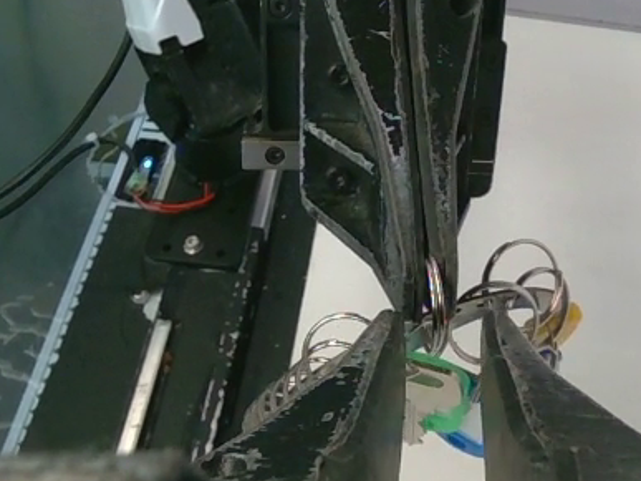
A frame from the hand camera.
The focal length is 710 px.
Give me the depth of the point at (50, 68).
682 millimeters
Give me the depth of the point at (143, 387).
511 millimeters
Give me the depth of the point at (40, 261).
569 millimeters
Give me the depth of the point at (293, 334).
536 millimeters
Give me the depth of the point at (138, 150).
628 millimeters
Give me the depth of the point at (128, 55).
687 millimeters
